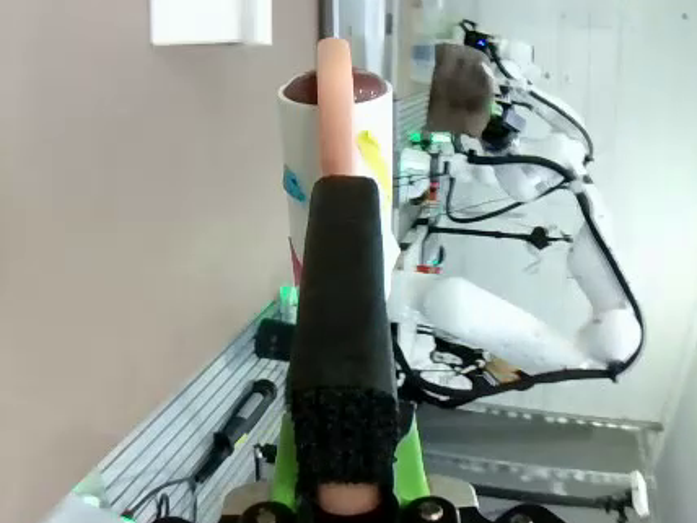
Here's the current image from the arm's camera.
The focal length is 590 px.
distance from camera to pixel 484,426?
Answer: 4.351 meters
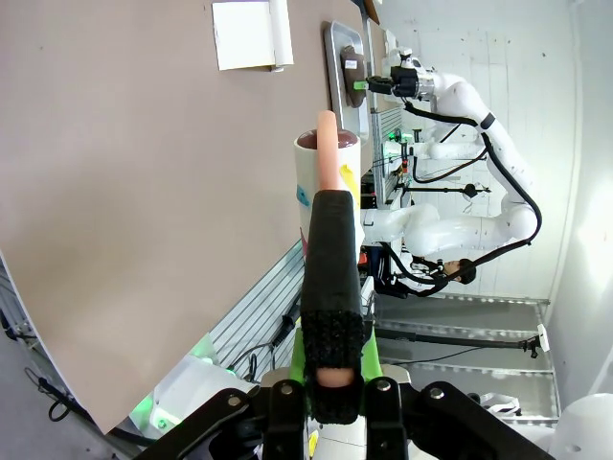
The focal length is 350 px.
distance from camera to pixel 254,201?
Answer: 0.545 meters
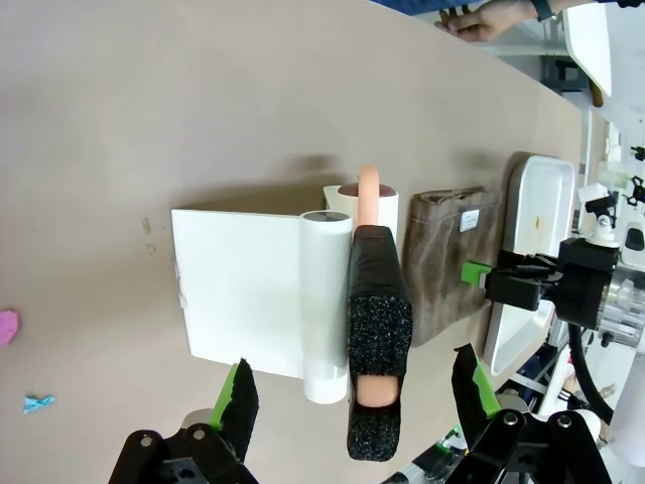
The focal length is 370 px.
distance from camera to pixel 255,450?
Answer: 0.298 meters
